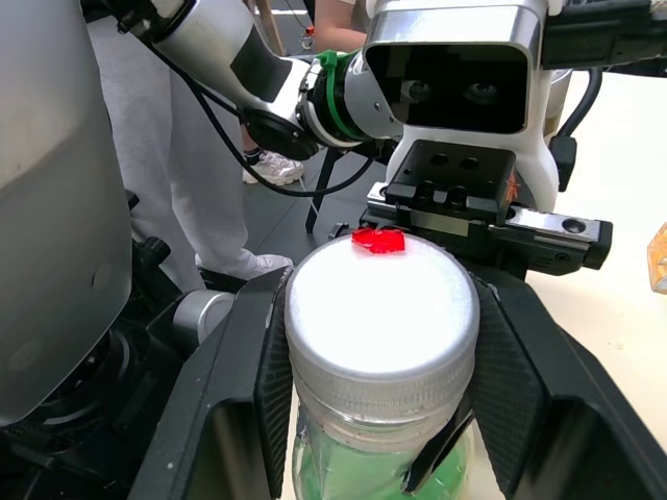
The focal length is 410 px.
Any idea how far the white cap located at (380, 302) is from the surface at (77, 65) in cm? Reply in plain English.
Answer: Roughly 21.7cm.
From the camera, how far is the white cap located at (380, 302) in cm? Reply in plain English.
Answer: It's about 7.8cm away.
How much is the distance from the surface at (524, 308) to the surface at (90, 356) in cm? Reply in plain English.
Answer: Around 35.6cm, point to point.
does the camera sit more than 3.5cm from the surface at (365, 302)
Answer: Yes
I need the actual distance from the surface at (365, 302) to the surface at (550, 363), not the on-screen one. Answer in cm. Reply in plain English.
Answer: roughly 3.3cm
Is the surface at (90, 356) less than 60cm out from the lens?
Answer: Yes
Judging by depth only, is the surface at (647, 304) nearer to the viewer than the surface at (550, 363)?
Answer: No
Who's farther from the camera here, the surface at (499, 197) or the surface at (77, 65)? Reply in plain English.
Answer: Probably the surface at (77, 65).
